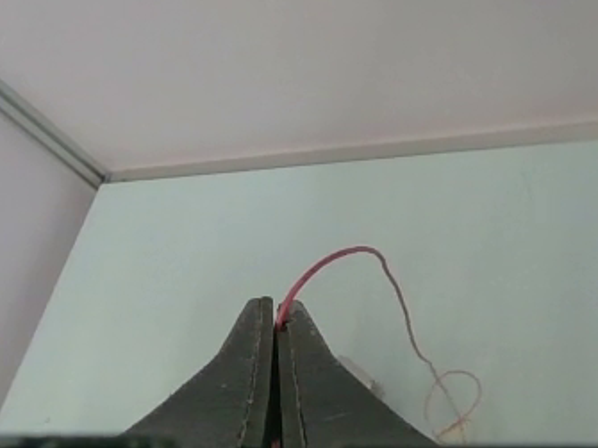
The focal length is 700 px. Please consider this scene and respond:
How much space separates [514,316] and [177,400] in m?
0.614

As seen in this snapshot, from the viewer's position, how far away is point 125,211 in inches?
41.44

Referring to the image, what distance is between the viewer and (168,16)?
2.539ft

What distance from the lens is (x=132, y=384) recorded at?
33.63 inches

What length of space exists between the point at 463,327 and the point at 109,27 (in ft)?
1.722

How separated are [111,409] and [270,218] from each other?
1.008 feet

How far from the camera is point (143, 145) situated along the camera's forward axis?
1038 millimetres

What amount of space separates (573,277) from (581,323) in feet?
0.158

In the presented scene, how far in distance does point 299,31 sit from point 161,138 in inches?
13.47

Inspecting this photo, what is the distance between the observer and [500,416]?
2.027 ft

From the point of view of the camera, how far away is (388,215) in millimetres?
801

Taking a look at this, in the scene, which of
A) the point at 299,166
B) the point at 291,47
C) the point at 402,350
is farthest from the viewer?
the point at 299,166

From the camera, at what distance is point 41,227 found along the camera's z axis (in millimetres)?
1071

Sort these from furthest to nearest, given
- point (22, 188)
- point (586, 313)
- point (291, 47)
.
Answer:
point (22, 188), point (291, 47), point (586, 313)

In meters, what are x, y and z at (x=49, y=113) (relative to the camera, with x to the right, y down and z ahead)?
(-0.374, -0.165, 1.034)

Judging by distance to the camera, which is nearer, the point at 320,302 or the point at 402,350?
the point at 402,350

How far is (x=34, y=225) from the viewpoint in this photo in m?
1.062

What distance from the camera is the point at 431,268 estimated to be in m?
0.735

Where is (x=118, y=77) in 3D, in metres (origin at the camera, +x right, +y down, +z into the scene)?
(-0.235, -0.190, 0.903)

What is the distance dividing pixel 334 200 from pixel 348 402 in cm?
76.7

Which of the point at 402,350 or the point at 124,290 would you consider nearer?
the point at 402,350

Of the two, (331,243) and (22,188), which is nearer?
(331,243)

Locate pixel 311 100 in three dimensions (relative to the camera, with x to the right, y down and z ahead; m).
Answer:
(0.014, -0.147, 0.838)
